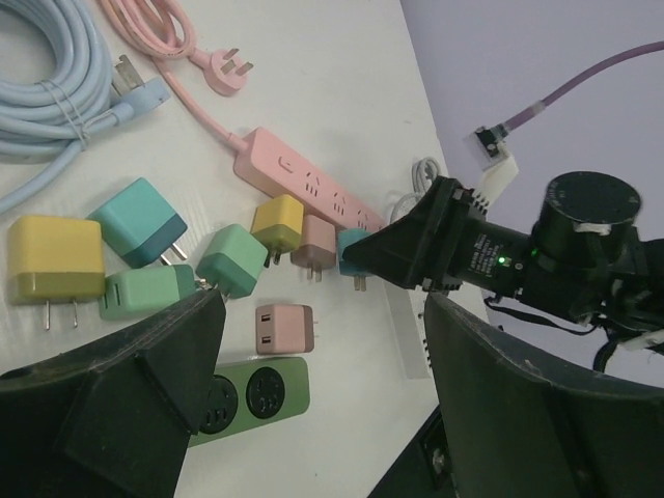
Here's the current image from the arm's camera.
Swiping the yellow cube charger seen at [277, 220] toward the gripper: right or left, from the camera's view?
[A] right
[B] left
A

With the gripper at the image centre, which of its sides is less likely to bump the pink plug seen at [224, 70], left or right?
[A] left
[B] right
B

